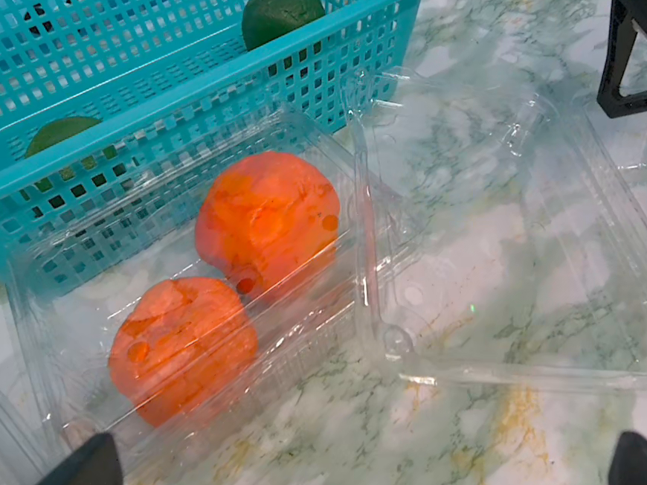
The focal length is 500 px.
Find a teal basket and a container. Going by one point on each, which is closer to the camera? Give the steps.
Teal basket: pixel (100, 30), depth ≈ 43.5 cm
Container: pixel (85, 275), depth ≈ 30.0 cm
Compare the depths: 30.0 < 43.5
Closer to the camera: container
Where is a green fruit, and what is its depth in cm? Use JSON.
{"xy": [282, 6], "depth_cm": 38.5}
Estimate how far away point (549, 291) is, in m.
0.277
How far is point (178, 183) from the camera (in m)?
0.299
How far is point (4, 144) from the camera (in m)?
0.409
